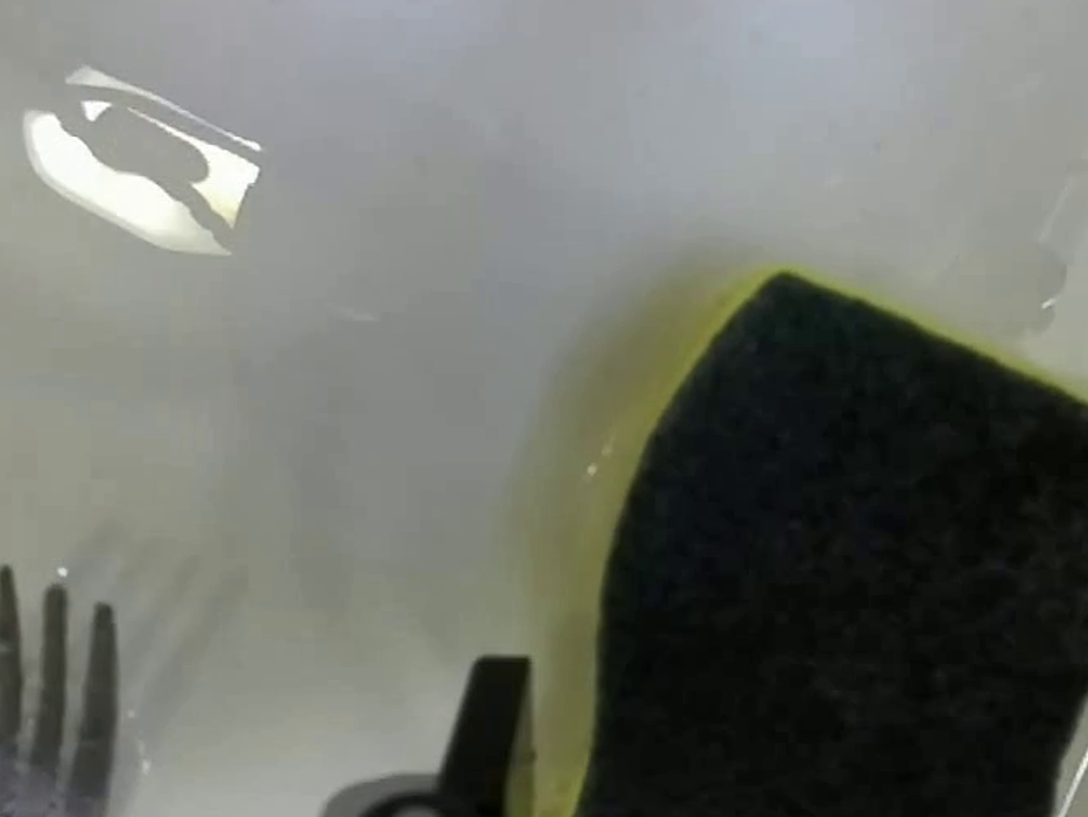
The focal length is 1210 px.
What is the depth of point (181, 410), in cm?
16.8
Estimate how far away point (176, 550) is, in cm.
17.3
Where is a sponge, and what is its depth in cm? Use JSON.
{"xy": [906, 541], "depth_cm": 17.1}
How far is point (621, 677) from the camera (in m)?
0.18
